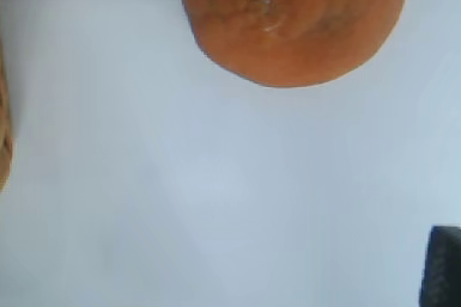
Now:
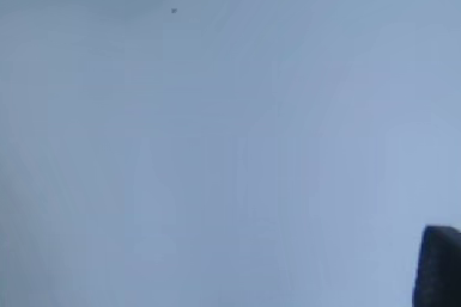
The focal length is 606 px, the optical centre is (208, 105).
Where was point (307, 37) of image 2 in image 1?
out of view
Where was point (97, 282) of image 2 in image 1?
[188, 68]
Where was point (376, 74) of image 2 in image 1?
out of view
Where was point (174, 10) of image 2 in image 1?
out of view
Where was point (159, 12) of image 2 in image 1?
out of view
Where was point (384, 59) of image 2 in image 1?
out of view
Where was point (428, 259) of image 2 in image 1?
on the gripper
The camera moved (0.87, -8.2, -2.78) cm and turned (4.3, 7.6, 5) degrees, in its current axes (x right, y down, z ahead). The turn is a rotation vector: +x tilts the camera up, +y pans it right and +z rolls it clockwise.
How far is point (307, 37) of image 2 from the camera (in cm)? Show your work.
In image 1: out of view, so can't triangulate
Depth ≈ 27.1 cm
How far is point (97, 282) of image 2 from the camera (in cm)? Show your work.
In image 1: (188, 68)
Lens distortion: small
With the camera's turn undone = (188, 68) rotated by (-4.3, -7.6, -5) degrees = (106, 119)
Shift in y = 119 - 282 = -163 px
Pixels from centre = 119 - 105 = 14 px
Depth = (focal length · move down - pixels from centre · move ahead) / shift = (606 · (-8.2) - 14 · (-2.78)) / (-163) = (-4969.2 - (-38.92)) / (-163) = -4930.28 / (-163) = 30.2 cm
